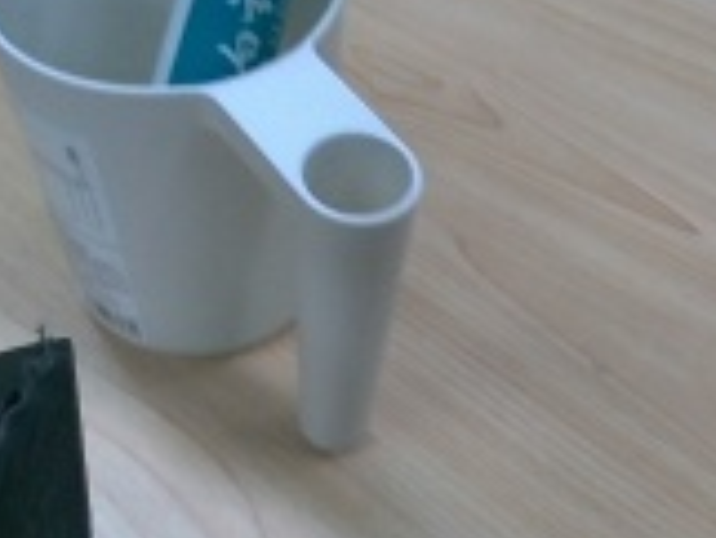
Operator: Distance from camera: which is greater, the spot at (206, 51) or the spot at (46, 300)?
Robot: the spot at (46, 300)
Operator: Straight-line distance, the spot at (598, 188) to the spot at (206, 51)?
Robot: 15 centimeters
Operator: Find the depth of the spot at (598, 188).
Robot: 31 centimeters
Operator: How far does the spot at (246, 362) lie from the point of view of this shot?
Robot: 26 centimeters
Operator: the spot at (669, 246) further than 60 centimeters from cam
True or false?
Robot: false
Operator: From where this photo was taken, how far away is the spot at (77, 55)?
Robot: 24 centimeters
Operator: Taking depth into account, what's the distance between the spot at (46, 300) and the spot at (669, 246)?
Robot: 18 centimeters
